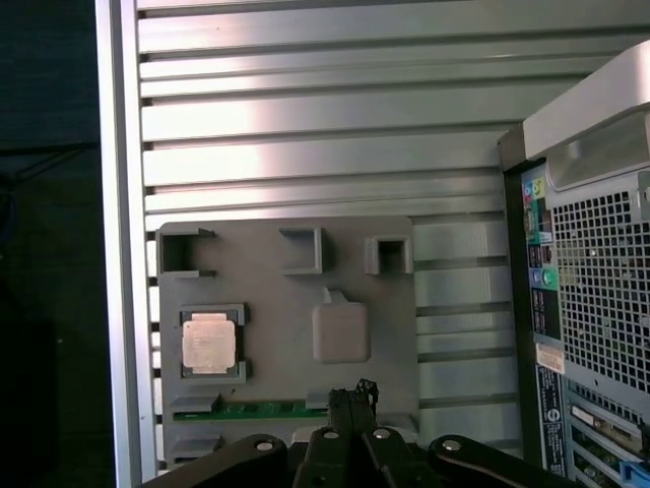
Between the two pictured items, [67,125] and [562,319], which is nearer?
[562,319]

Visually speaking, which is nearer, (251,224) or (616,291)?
(616,291)

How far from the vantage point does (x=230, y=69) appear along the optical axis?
35.6 cm

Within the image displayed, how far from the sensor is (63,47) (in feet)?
4.002

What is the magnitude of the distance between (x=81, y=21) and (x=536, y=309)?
1.478 meters

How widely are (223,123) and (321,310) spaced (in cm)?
22.4

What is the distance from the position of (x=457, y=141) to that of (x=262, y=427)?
29.8 centimetres

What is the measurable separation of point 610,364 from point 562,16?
300mm

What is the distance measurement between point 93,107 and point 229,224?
1.140m

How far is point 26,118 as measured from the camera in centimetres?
121.9

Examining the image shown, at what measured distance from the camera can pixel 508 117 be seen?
35.3 centimetres

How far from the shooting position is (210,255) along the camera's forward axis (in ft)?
1.136

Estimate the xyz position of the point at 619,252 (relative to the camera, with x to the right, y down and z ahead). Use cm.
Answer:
(17.0, 0.2, 22.9)

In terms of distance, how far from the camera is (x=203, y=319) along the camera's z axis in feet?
1.080

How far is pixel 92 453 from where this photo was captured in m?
1.183

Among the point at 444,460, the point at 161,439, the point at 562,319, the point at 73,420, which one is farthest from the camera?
the point at 73,420

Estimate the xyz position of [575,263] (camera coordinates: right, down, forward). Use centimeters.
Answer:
(17.1, 1.0, 27.1)

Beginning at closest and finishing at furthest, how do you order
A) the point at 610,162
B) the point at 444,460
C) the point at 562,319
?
the point at 444,460 < the point at 610,162 < the point at 562,319

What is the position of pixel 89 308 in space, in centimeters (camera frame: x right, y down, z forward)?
(-69.8, 17.6, 119.2)

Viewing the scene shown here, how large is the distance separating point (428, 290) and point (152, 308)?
241mm

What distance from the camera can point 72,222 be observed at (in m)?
1.202

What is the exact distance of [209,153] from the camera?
0.354 metres

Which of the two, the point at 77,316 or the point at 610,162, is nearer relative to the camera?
the point at 610,162
